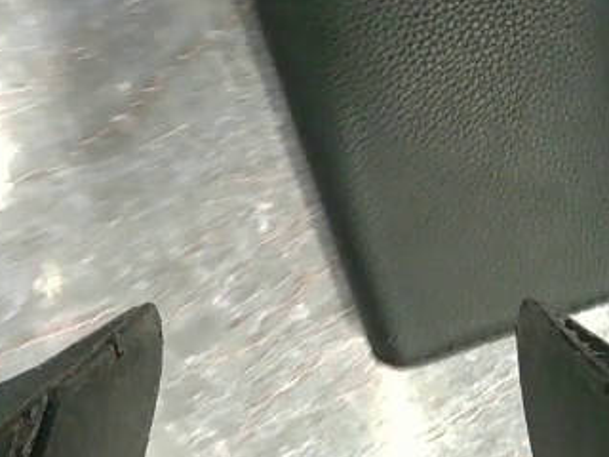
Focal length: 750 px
Prompt: I want to know how far the case at pixel [471, 58] is from the camera.
Response: 21.3 centimeters.

Prompt: Which lies at the greater depth: point [491, 31] or point [124, 299]?
Response: Point [124, 299].

Prompt: I want to know how far point [181, 179] is from the camera.
Response: 23.3 centimeters.

Prompt: Which of point [40, 44] and point [282, 258] is at the front, depth-wise?
Response: Point [40, 44].

Prompt: Camera-to-point [198, 31] range?
Response: 21.7 centimeters.

Prompt: i need the depth for point [326, 168]
Response: 22.4 centimeters.

Prompt: If I drew a straight line from point [198, 31] to the case at pixel [471, 58], how long would it be?
Response: 7.9 centimeters.

Prompt: how far apart point [40, 44] and point [181, 179]
Response: 5.5 centimeters.

